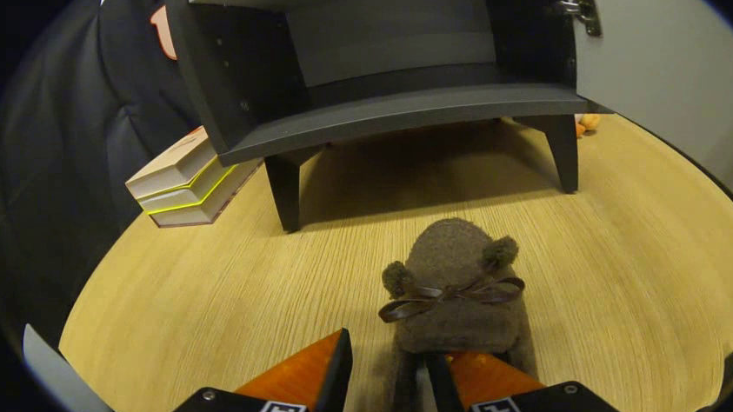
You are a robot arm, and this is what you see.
Operator: depth from camera for pixel (412, 64)
(Unit: m) Answer in JSON.
Robot: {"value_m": 0.398}
Operator: Measure how far pixel (239, 396) and pixel (412, 64) are from each other. (Unit: m) Answer in JSON.
Robot: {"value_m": 0.481}
Operator: closest to cam between pixel (339, 276) and the open cabinet @ (382, 34)? Answer in JSON.
Robot: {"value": "pixel (339, 276)"}
Operator: How far is pixel (573, 337) from the open cabinet @ (382, 34), in m? Answer in JSON.
Robot: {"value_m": 0.475}
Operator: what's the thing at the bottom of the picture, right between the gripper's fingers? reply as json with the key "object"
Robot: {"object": "brown plush toy with a ribbon bow"}
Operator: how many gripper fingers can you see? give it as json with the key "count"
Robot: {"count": 2}
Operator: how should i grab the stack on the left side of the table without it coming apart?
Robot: grip it gently but firmly from the sides and keep it level so the pieces don't slide off each other.
